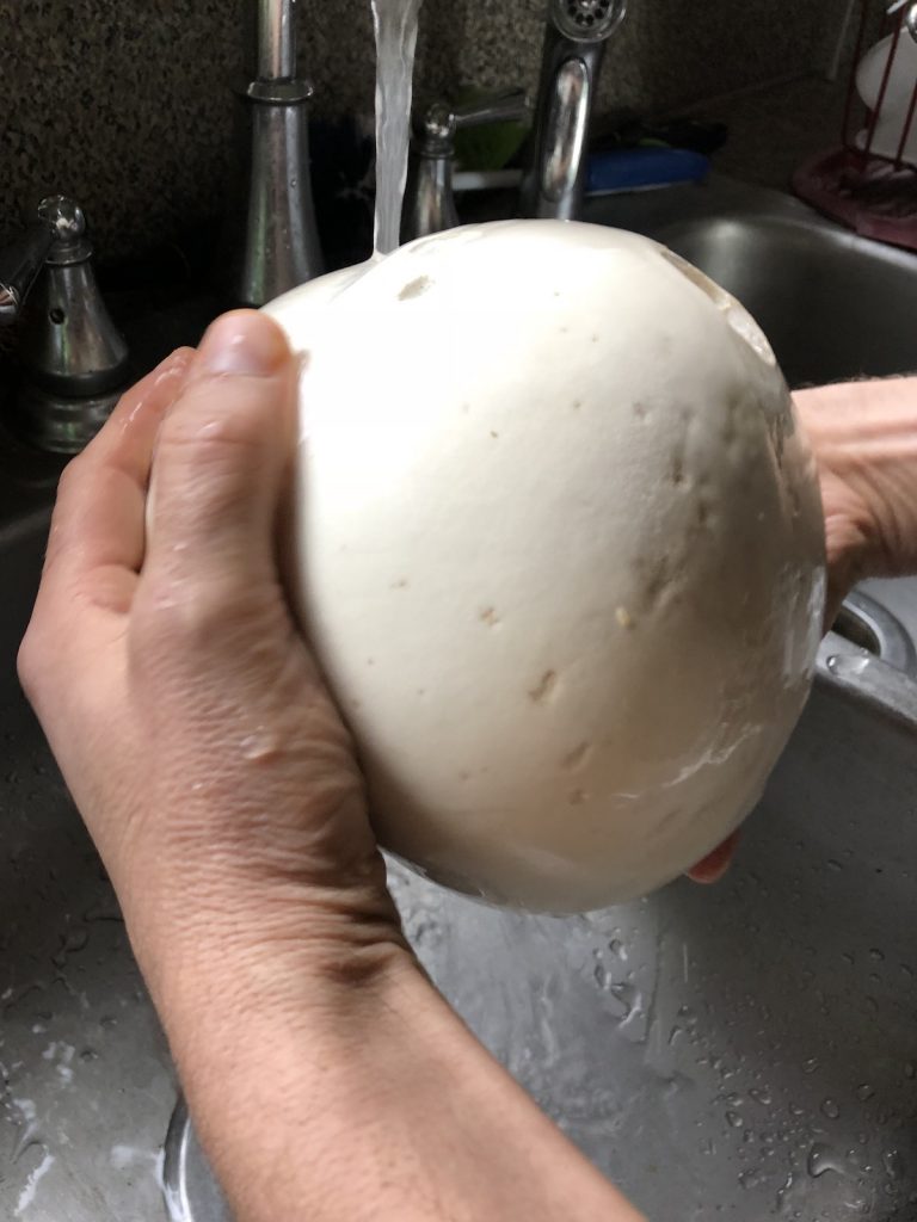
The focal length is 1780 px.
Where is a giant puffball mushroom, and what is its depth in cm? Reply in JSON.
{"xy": [553, 554], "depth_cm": 50.9}
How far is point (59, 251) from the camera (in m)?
0.721
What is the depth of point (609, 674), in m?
0.514
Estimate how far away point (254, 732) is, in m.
0.517
